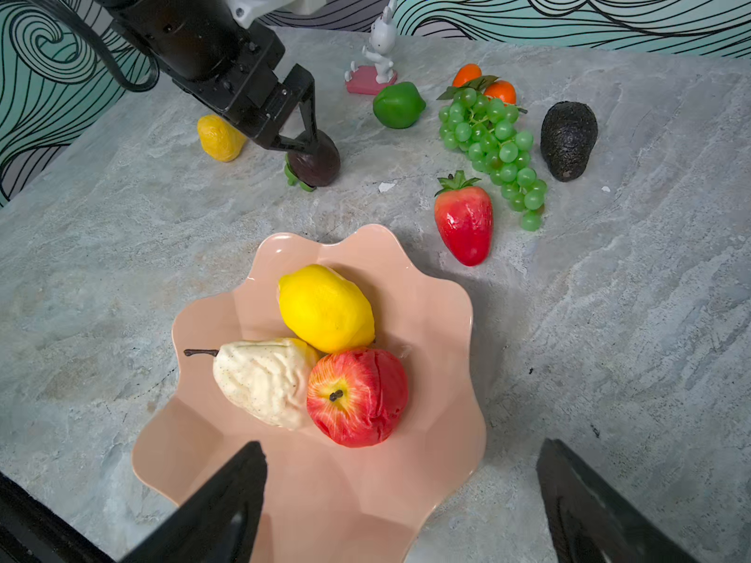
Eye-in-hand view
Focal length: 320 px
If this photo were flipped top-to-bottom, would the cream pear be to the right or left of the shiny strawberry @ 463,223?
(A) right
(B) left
B
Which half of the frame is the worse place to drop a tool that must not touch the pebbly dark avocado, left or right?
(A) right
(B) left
A
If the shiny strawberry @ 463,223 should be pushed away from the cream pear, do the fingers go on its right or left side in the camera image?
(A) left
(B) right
A
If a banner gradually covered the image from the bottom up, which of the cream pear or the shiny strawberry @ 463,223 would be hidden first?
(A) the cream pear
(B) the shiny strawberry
A
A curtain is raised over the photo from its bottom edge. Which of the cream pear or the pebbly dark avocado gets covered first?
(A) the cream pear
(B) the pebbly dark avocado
A
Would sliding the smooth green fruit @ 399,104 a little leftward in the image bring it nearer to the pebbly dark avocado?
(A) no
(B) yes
A
